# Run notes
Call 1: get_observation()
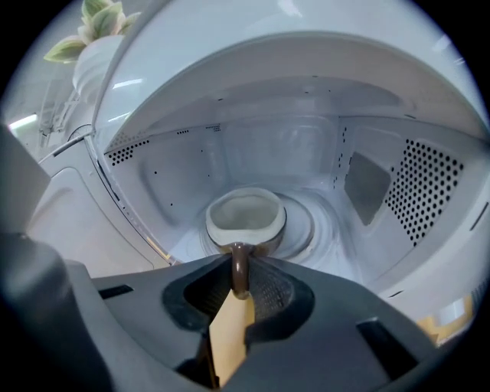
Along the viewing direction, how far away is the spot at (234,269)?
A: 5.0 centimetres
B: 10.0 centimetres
B: 10.0 centimetres

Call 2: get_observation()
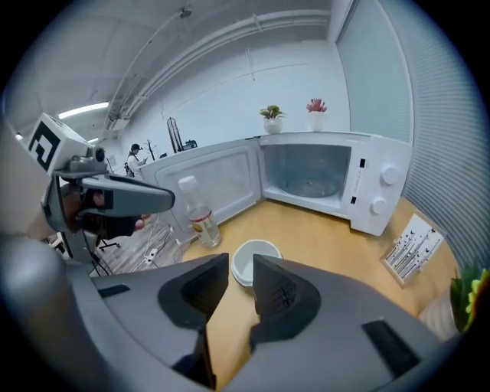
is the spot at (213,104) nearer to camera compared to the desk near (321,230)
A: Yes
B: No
B: No

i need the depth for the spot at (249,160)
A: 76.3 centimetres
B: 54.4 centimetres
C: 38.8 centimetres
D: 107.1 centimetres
C: 38.8 centimetres

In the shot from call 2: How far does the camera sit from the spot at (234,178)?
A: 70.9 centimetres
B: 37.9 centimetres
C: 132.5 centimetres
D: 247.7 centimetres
B: 37.9 centimetres

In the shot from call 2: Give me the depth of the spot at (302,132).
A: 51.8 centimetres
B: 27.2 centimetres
B: 27.2 centimetres

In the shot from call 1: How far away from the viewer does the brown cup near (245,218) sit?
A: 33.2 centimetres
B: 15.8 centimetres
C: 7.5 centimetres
B: 15.8 centimetres

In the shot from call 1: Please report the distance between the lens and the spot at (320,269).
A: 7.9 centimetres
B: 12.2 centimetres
B: 12.2 centimetres

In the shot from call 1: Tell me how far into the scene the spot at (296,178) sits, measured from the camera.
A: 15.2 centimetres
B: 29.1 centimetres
B: 29.1 centimetres

